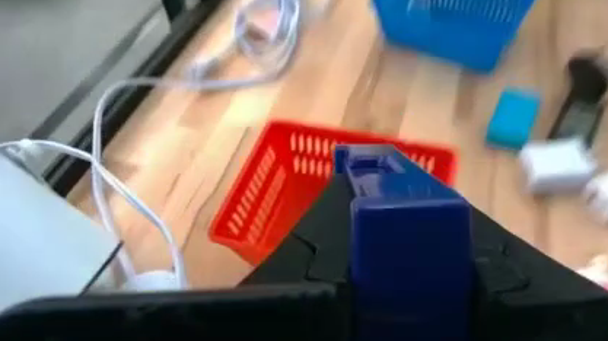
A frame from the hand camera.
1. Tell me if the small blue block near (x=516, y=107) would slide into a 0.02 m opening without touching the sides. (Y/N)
N.
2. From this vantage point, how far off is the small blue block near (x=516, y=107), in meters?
0.426
